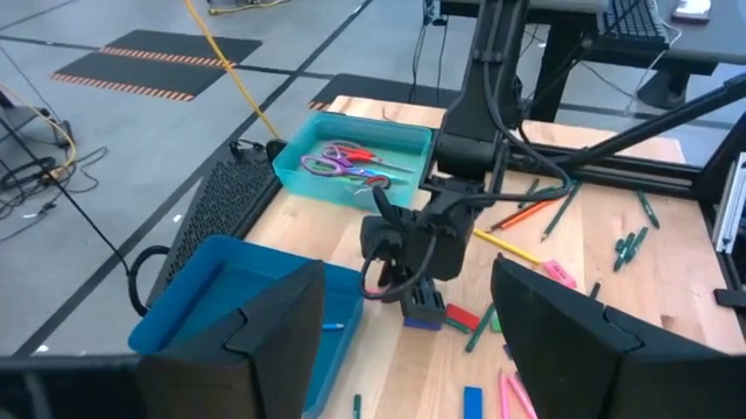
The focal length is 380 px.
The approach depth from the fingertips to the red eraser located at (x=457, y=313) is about 35 cm.
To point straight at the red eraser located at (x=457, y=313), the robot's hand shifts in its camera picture down.
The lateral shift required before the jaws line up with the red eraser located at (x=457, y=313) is 10 cm right.
